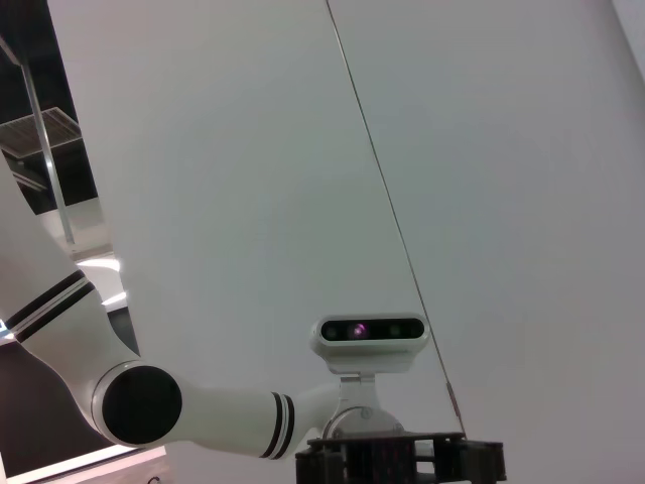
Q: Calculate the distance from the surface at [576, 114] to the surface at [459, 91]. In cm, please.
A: 15.8 cm
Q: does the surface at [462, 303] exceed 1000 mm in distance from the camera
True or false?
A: False
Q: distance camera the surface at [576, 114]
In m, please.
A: 0.810 m
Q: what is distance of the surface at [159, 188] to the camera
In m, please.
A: 0.821 m
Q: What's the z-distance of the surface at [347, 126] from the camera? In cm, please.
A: 81.4 cm
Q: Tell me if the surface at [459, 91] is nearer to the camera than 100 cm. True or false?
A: True
